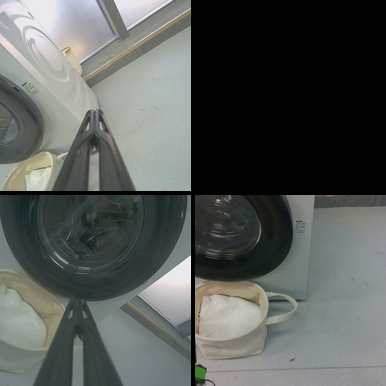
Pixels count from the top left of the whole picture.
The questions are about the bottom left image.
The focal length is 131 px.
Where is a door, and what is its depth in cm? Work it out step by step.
Position in the image: (22, 247)
Endpoints: (10, 247), (173, 247)
Span in pixels = 173 − 10 = 163 px
Physical span ≈ 47.8 cm
Depth = focal length × physical span / span in pixels = 131 × 47.8 / 163 = 38.4 cm
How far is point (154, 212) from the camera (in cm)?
33.1
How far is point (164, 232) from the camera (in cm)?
33.6
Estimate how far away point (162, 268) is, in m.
0.422
